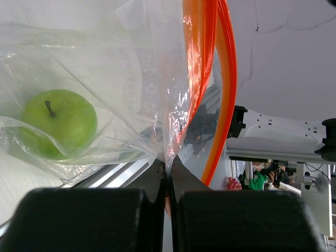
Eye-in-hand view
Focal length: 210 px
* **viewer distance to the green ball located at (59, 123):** 24.8 cm.
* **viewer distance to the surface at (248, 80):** 78.4 cm.
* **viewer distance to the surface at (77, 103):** 26.2 cm.
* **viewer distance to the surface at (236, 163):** 106.0 cm.
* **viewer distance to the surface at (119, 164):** 37.3 cm.
